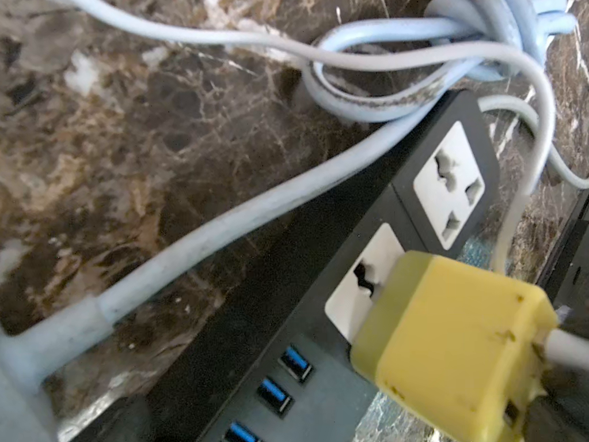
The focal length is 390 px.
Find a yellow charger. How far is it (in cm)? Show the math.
Position in the image: (441, 348)
Edges: (424, 420), (502, 276)
Size in pixels = sqrt((502 - 424)^2 + (420 - 276)^2) = 164 px
Physical size: about 4.2 cm
Distance = focal length * physical size / size in pixels = 390 * 4.2 / 164 = 10.0 cm
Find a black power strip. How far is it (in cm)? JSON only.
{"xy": [261, 399], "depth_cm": 10.2}
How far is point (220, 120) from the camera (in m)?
0.119
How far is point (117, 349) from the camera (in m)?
0.107
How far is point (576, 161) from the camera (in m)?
0.294
